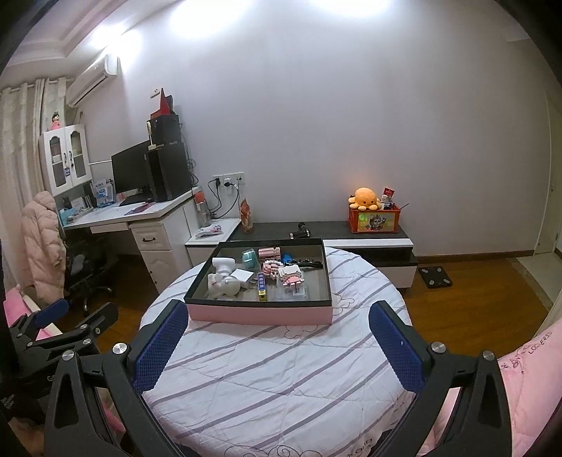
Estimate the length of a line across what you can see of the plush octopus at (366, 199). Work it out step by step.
True span ≈ 13.9 cm
Opposite edges: (366, 187), (366, 210)
Span in pixels = 210 - 187 = 23 px
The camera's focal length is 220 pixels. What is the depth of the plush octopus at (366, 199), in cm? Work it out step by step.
Distance from the camera = focal length · true span / span in pixels = 220 · 13.9 / 23 = 133.0 cm
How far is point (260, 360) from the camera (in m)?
0.312
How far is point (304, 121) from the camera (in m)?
1.255
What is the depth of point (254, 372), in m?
0.293
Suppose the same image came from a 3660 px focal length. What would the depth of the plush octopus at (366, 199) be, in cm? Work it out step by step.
Distance from the camera = focal length · true span / span in pixels = 3660 · 13.9 / 23 = 2211.9 cm
